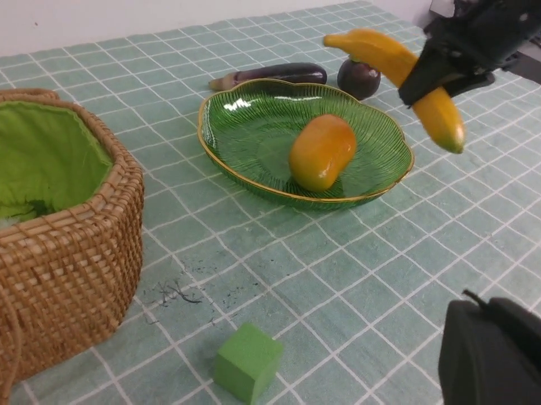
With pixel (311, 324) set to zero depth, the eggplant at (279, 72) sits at 27.5 cm.
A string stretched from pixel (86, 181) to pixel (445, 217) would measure 38.7 cm.
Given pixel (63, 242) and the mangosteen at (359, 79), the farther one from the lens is the mangosteen at (359, 79).
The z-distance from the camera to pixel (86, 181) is 39.4 cm.
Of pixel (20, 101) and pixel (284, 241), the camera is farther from pixel (284, 241).
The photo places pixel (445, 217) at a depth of 57.7 cm.
